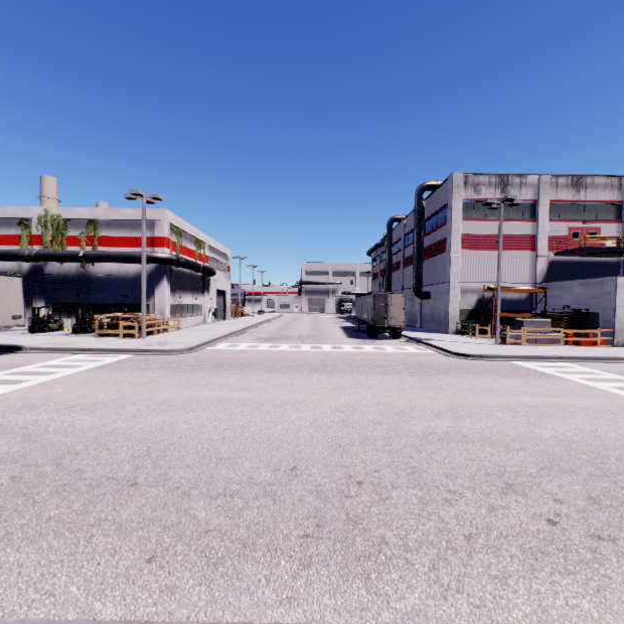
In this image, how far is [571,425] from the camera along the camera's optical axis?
8.06 meters

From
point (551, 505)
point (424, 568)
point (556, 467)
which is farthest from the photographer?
point (556, 467)

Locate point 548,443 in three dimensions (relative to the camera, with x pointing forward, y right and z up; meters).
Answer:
(6.96, 5.11, -2.85)

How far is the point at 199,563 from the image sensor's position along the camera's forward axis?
3.61 meters

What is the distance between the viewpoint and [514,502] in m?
4.83

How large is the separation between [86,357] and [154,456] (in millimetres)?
13295

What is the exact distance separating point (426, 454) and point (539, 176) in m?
33.7

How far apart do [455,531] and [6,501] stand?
20.7ft

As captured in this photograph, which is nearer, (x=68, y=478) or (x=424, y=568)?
(x=424, y=568)

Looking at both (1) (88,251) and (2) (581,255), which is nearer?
(1) (88,251)

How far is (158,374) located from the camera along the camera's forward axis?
42.0 ft

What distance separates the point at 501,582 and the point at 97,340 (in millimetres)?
23972

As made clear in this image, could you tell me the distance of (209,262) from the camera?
4249 cm

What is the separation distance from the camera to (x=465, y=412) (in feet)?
29.3

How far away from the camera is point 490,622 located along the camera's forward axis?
2.99 metres

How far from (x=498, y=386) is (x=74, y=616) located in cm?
1261

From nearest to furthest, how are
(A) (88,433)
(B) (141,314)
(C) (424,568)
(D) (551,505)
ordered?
(C) (424,568), (D) (551,505), (A) (88,433), (B) (141,314)

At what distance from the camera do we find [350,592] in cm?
328

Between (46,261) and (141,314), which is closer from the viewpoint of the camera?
(141,314)

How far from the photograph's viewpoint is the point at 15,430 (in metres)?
7.19

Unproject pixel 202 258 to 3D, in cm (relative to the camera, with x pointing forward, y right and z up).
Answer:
(3939, -1337, 655)

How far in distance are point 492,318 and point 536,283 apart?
6.02m

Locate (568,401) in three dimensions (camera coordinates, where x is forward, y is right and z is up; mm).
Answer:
(10149, 8072, -2818)
